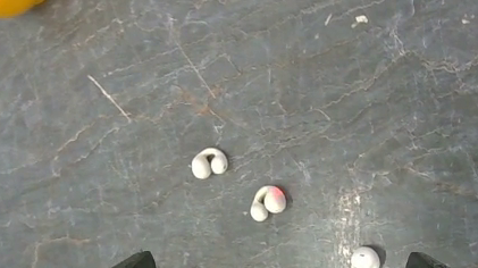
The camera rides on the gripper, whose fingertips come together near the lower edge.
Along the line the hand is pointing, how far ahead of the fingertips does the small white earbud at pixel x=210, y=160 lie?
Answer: ~0.165 m
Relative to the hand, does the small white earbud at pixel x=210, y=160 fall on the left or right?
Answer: Left
